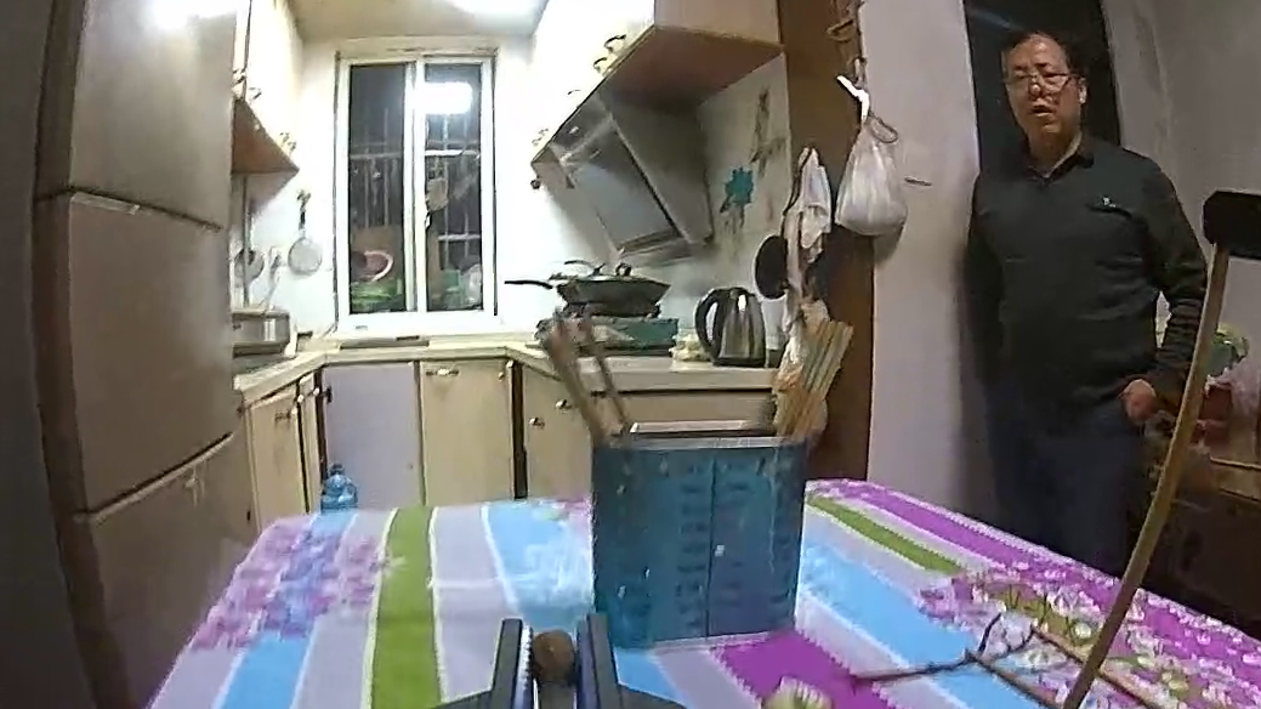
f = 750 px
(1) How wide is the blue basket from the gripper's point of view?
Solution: 145 millimetres
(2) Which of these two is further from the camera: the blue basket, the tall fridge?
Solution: the tall fridge
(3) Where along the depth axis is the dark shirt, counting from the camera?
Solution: 1156 millimetres
